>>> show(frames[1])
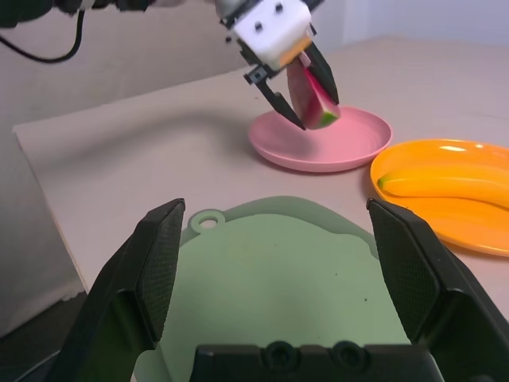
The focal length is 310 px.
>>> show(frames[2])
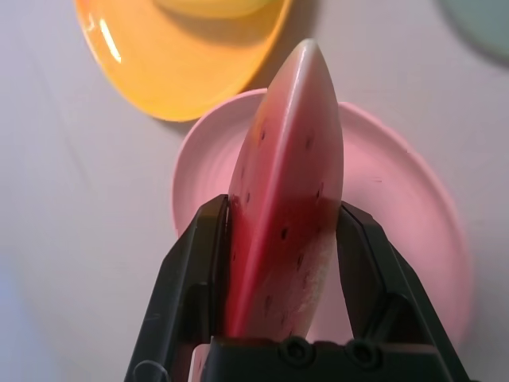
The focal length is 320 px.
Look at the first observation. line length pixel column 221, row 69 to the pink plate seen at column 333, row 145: 36.0 in.
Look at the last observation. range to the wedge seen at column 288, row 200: 3.1 in.
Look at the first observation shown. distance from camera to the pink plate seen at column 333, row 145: 17.8 in.
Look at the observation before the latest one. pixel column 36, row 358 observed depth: 43.8 in.
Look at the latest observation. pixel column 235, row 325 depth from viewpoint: 3.0 in.
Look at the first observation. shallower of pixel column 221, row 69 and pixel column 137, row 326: Pixel column 137, row 326.
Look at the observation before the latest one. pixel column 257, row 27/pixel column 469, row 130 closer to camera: Pixel column 257, row 27.
